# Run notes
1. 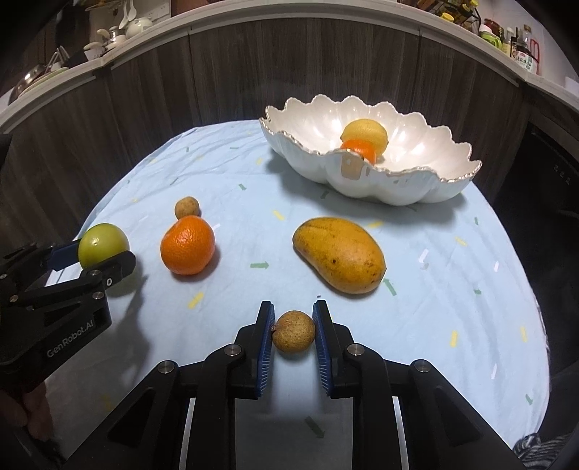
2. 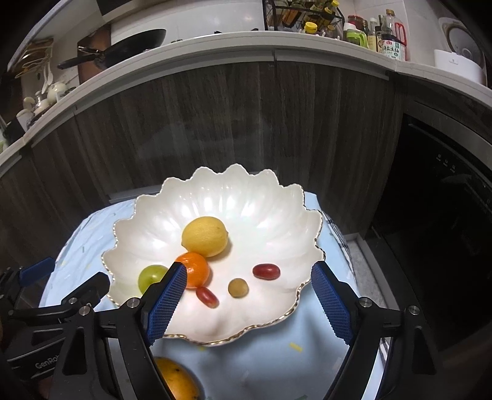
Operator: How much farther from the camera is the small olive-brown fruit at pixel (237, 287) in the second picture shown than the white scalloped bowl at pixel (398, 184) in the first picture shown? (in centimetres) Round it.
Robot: 4
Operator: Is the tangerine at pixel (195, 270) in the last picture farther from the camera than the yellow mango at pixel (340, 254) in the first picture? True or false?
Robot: True
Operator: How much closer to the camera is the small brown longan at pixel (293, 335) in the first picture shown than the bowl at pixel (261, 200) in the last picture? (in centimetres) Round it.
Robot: 20
